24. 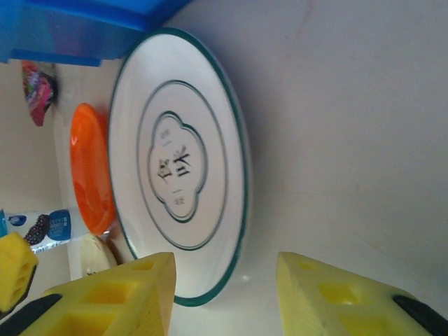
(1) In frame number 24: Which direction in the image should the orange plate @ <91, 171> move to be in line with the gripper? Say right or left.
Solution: right
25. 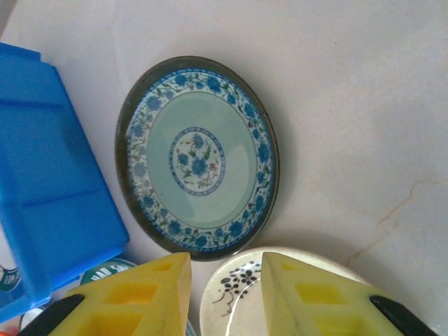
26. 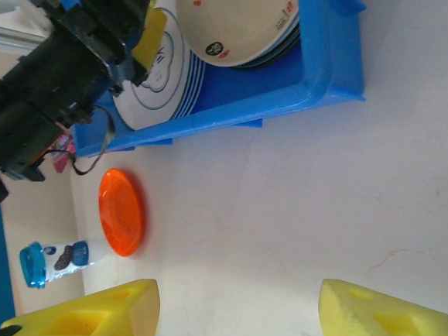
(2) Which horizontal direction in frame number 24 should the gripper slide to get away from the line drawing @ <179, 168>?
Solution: right
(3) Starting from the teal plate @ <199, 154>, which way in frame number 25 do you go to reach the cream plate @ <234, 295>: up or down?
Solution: down
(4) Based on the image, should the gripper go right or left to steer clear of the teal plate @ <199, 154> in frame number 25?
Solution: right
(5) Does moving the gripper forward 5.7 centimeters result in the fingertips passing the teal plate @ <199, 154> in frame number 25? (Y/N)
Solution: N
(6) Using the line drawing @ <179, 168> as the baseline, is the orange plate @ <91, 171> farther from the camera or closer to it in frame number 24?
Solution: farther
